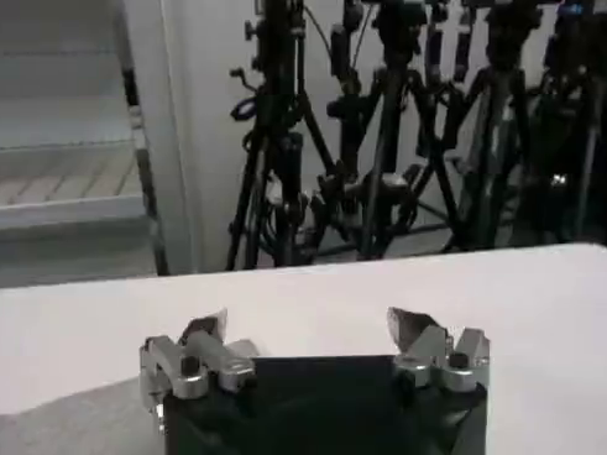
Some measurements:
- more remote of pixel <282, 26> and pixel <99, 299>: Pixel <282, 26>.
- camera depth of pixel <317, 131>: 89 centimetres.
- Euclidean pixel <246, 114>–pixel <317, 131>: 19 centimetres.
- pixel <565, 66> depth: 84 centimetres.
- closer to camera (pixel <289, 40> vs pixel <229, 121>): Pixel <289, 40>.
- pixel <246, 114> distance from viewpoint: 97 centimetres.
